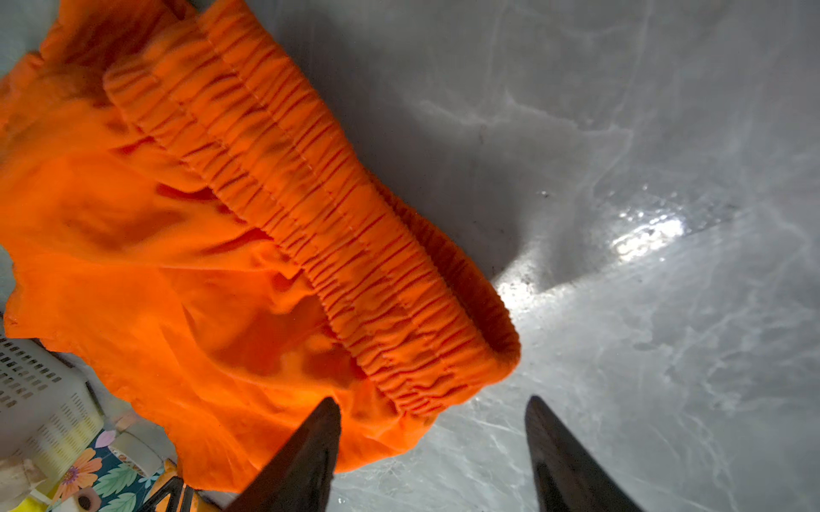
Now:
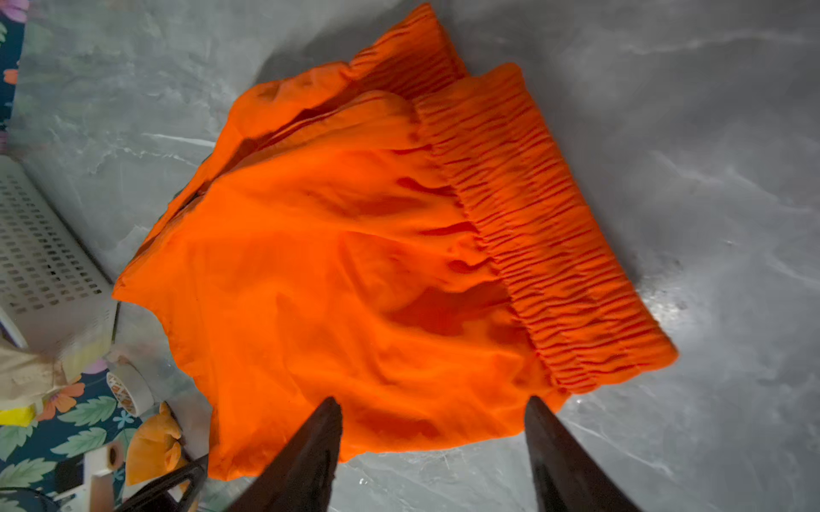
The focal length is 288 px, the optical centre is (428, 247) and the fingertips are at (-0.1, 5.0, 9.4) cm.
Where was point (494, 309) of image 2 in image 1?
[310, 334]
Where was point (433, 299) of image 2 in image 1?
[264, 326]
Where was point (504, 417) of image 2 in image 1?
[383, 439]
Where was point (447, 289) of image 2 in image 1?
[275, 310]
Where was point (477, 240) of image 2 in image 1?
[278, 247]
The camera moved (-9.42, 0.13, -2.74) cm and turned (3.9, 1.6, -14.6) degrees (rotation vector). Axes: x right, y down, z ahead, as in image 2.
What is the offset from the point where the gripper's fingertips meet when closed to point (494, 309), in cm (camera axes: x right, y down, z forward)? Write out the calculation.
In image 1: (310, 334)
Lens distortion: small
Corrected for the turn = (310, 334) rotated by (-3.9, -1.6, 14.6) degrees = (277, 322)
Disparity in x = 277 - 494 = -217 px
Pixels from centre = 277 - 428 = -151 px
Depth = (focal length * move right - pixels from centre * move ahead) / disparity = (288 * (-9.42) - (-151) * (-2.74)) / (-217) = (-2712.96 - 413.74) / (-217) = -3126.7 / (-217) = 14.4 cm
Right of the camera ≈ 3.3 cm
Down from the camera ≈ 2.9 cm
Offset = (right, down, depth) - fingertips = (3.3, 2.9, 14.4) - (-0.1, 5.0, 9.4) = (3.4, -2.1, 5.0) cm
Would the fingertips close on that exact spot? no
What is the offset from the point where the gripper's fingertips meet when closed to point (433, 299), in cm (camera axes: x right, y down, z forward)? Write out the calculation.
In image 1: (264, 326)
Lens distortion: small
Corrected for the turn = (264, 326) rotated by (-3.9, -1.6, 14.6) degrees = (233, 302)
Disparity in x = 233 - 433 = -200 px
Pixels from centre = 233 - 428 = -195 px
Depth = (focal length * move right - pixels from centre * move ahead) / disparity = (288 * (-9.42) - (-195) * (-2.74)) / (-200) = (-2712.96 - 534.3) / (-200) = -3247.26 / (-200) = 16.2 cm
Right of the camera = (x - centre x) * depth / focal length = (433 - 428) * 16.2 / 288 = 0.3 cm
Down from the camera = (y - centre y) * depth / focal length = (299 - 247) * 16.2 / 288 = 2.9 cm
Offset = (right, down, depth) - fingertips = (0.3, 2.9, 16.2) - (-0.1, 5.0, 9.4) = (0.4, -2.1, 6.8) cm
Would the fingertips close on that exact spot? no
